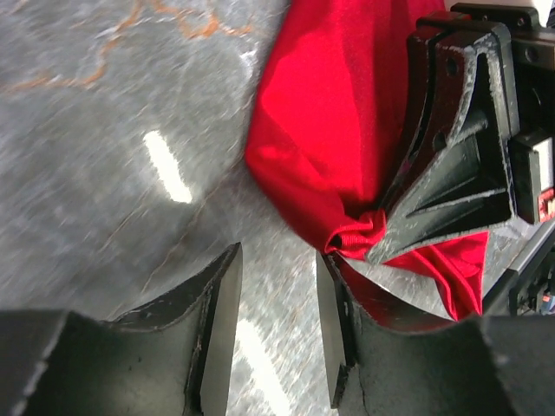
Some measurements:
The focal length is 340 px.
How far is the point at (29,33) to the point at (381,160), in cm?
roughly 16.4 cm

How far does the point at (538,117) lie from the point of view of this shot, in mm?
roughly 148 mm

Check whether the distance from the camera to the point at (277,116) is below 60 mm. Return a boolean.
false

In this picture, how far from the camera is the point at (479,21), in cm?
roughly 13.7 cm

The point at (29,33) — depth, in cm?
roughly 10.1 cm

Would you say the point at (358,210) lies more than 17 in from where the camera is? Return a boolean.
false

